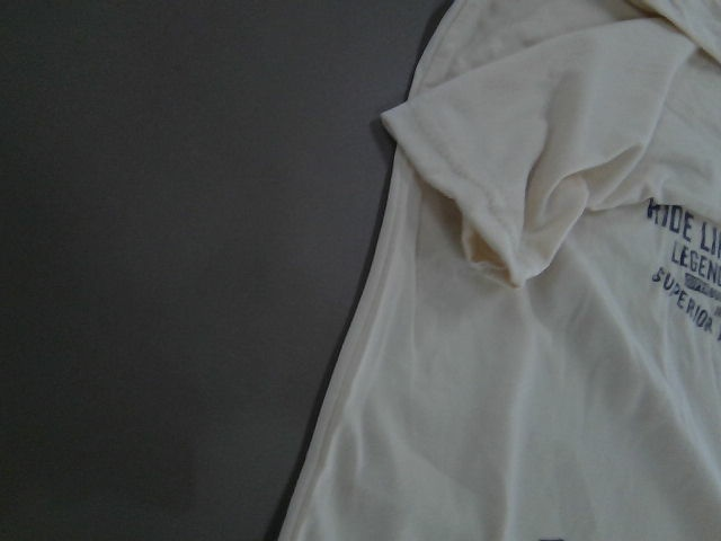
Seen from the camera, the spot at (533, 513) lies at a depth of 22.7 cm.
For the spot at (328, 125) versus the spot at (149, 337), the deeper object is the spot at (328, 125).
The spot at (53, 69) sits 17.5 cm from the camera.
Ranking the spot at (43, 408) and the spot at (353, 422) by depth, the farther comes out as the spot at (353, 422).
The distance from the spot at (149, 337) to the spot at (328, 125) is 10.6 cm.
